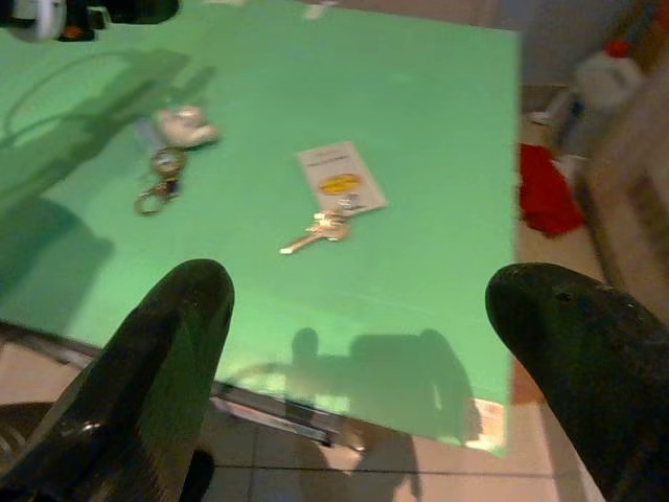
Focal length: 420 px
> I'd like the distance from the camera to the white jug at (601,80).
853 millimeters
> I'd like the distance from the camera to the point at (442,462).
712 millimeters
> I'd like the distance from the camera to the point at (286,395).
246 millimeters
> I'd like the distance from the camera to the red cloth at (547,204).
890 millimeters
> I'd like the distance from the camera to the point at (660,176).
732 millimeters
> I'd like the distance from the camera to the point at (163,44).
445 millimeters
